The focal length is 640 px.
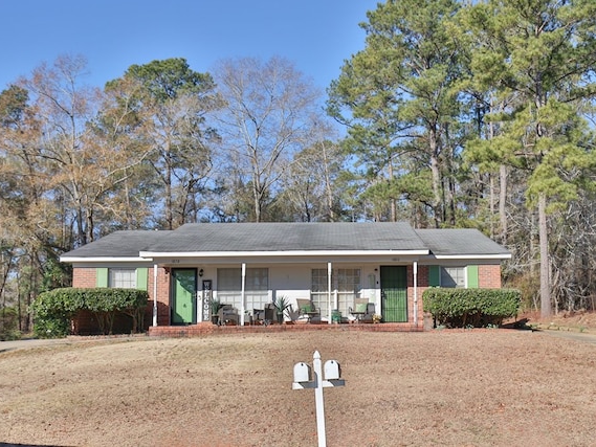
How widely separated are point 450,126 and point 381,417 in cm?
3095

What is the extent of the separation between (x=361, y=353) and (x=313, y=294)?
855cm

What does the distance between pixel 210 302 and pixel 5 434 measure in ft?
42.2

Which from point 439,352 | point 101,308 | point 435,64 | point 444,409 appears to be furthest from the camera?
point 435,64

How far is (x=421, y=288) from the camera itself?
20.9 meters

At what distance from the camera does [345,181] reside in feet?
124

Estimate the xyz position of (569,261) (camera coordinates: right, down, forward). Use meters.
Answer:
(12.77, 1.78, 30.05)

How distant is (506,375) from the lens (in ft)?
34.0

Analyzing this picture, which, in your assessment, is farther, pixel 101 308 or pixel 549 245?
pixel 549 245

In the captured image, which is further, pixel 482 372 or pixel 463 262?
pixel 463 262

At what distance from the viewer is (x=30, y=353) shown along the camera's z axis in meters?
15.6

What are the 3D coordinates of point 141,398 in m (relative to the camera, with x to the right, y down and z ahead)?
(-2.29, 2.57, 9.45)

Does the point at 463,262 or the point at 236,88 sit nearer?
the point at 463,262

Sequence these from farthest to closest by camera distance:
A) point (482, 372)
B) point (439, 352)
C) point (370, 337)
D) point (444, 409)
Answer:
point (370, 337)
point (439, 352)
point (482, 372)
point (444, 409)

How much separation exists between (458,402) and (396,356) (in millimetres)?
3534

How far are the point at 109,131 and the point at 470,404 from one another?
31.5 metres

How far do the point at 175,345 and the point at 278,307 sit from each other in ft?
17.5

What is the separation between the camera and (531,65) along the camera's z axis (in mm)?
24470

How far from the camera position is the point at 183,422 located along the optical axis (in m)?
8.28

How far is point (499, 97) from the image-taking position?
85.2 feet

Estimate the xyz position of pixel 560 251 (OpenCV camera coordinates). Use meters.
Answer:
(12.71, 1.37, 30.86)

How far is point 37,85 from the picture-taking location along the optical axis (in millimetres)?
33010

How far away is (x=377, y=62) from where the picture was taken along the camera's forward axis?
33.2m
